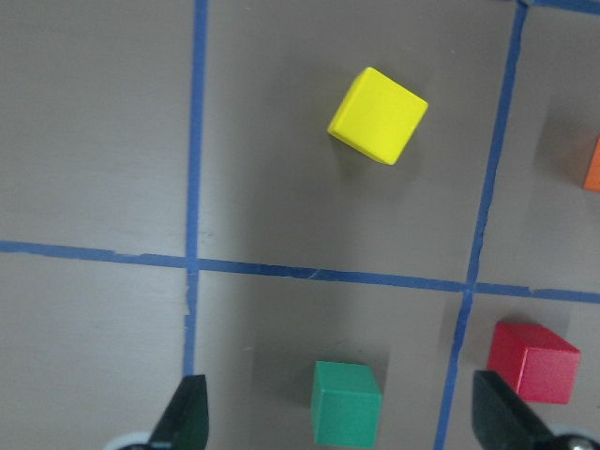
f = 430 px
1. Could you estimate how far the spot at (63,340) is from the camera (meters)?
approx. 0.424 meters
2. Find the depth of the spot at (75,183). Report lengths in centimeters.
approx. 39.8 centimeters
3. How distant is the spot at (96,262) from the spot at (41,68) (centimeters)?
approx. 17.9 centimeters
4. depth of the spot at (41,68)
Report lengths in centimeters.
approx. 38.0 centimeters
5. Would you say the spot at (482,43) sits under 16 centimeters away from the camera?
no
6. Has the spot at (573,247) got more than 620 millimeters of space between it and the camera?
no
